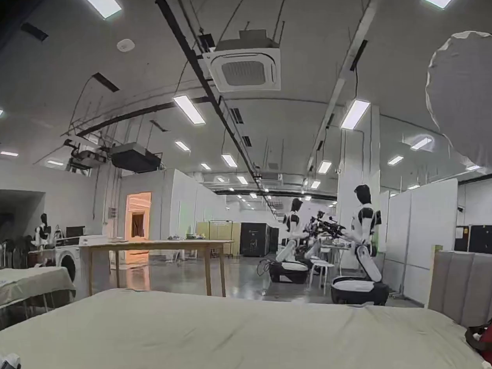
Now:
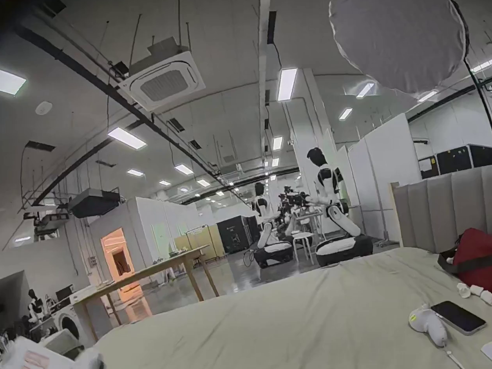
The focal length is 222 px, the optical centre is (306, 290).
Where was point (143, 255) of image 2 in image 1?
[162, 226]
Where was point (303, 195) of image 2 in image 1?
[339, 226]
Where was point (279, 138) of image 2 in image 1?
[328, 163]
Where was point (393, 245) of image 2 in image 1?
[409, 302]
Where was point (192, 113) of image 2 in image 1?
[256, 110]
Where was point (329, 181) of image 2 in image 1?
[368, 221]
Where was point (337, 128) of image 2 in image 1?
[384, 172]
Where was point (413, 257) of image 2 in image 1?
[439, 323]
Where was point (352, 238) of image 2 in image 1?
[371, 283]
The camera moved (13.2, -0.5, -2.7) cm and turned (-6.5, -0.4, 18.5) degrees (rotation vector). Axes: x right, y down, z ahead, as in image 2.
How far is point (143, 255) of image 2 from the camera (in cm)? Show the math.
Same point in image 1: (162, 226)
Lens distortion: too large to triangulate
Estimated depth ≈ 570.0 cm
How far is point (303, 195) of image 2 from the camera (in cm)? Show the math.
Same point in image 1: (339, 226)
Lens distortion: too large to triangulate
Estimated depth ≈ 227.8 cm
